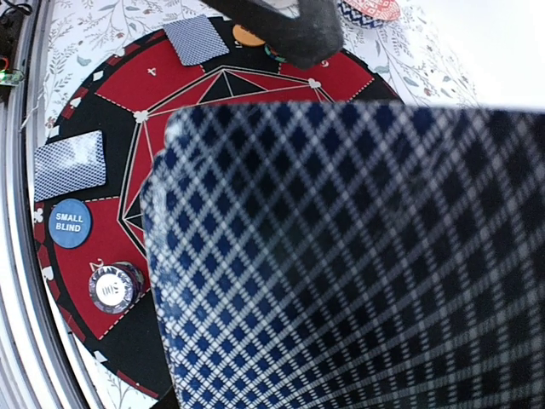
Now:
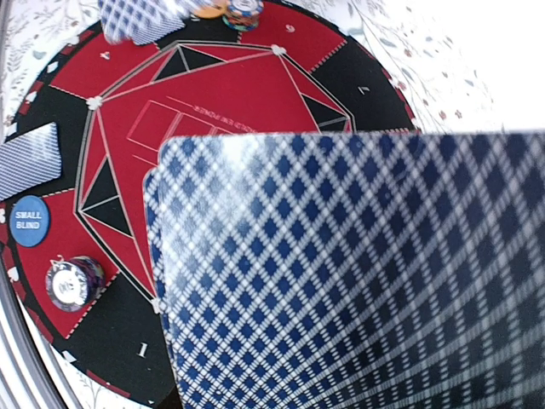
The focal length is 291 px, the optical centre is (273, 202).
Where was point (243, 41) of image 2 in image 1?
[283, 72]
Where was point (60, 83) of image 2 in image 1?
[106, 93]
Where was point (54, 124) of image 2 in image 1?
[99, 132]
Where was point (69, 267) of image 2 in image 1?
[114, 272]
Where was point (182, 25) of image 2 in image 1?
[227, 50]
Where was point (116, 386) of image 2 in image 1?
[145, 387]
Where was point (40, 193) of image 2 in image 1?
[83, 198]
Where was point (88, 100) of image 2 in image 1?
[135, 114]
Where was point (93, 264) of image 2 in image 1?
[135, 270]
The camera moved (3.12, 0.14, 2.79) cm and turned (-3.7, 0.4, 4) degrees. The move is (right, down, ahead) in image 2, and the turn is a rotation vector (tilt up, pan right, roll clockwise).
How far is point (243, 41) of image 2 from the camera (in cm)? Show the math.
Match in image 1: (283, 72)
Lens distortion: too large to triangulate
Depth by eye ≈ 29.3 cm
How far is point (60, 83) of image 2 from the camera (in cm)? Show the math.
Match in image 1: (106, 93)
Lens distortion: too large to triangulate
Depth by eye ≈ 23.6 cm
